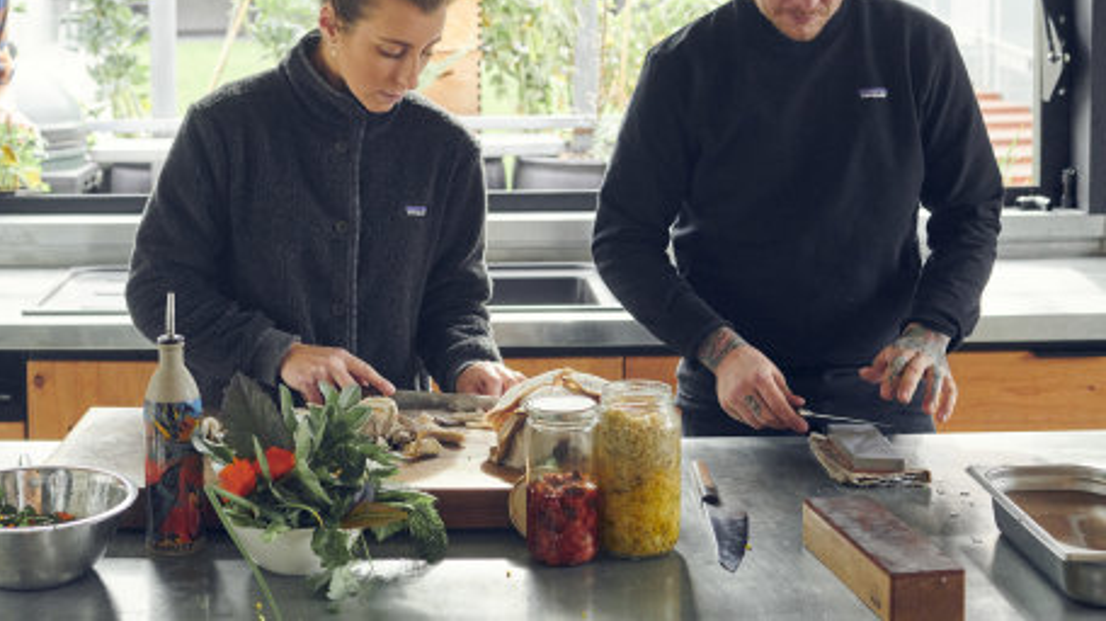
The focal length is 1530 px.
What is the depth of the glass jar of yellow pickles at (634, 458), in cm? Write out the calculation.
Opposite edges: (638, 380), (638, 557)
Real size across the view ≈ 18.6 cm
Apparent size = 557 - 380 = 177 px
Distance = focal length × real size / apparent size = 1530 × 18.6 / 177 = 160.8 cm
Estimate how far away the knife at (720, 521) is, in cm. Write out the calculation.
Opposite edges: (698, 460), (733, 572)
Real size across the view ≈ 13.0 cm
Apparent size = √((733 - 698)² + (572 - 460)²) = 117 px
Distance = focal length × real size / apparent size = 1530 × 13.0 / 117 = 170.0 cm
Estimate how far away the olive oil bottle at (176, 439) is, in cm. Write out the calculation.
Opposite edges: (169, 293), (176, 553)
Real size across the view ≈ 27.5 cm
Apparent size = √((176 - 169)² + (553 - 293)²) = 260 px
Distance = focal length × real size / apparent size = 1530 × 27.5 / 260 = 161.8 cm
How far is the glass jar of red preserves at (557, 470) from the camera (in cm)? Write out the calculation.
Opposite edges: (564, 394), (561, 567)
Real size across the view ≈ 18.0 cm
Apparent size = √((564 - 561)² + (567 - 394)²) = 173 px
Distance = focal length × real size / apparent size = 1530 × 18.0 / 173 = 159.2 cm
